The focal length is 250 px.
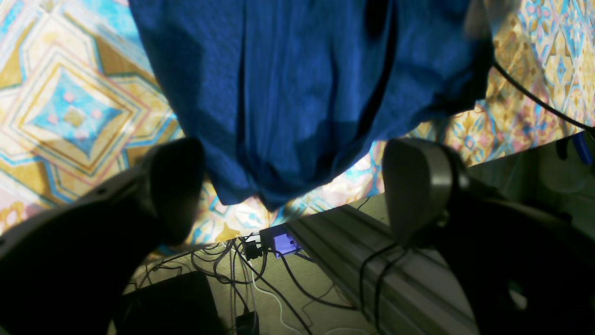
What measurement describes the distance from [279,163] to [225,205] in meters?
0.05

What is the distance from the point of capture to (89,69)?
0.411ft

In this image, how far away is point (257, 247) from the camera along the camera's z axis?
0.98 meters

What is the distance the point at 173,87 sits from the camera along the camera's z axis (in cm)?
12.2

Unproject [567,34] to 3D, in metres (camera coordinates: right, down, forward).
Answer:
(0.335, -0.171, 0.310)

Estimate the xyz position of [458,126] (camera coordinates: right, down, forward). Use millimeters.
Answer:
(153, -43, 246)

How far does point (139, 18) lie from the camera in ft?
0.39

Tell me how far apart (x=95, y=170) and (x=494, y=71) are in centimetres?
34.6

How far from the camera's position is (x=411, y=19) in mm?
173

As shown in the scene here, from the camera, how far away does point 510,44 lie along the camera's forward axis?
0.26 m

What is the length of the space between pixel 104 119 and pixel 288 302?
1177mm

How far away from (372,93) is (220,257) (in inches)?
37.08

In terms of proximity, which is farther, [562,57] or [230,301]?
[230,301]

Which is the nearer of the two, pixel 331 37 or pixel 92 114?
pixel 92 114

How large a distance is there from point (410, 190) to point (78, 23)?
0.549ft

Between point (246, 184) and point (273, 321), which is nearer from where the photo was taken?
point (246, 184)

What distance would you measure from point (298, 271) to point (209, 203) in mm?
1059

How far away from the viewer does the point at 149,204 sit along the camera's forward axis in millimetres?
67

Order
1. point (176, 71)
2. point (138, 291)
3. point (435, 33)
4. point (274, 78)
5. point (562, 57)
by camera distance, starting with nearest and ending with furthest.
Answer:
point (176, 71) < point (274, 78) < point (435, 33) < point (562, 57) < point (138, 291)

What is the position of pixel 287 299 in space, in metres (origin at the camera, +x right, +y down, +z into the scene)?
(-0.066, 0.577, 1.126)

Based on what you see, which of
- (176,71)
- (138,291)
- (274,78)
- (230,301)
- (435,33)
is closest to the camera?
(176,71)

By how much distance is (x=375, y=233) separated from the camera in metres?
0.25

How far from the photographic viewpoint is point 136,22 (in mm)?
119
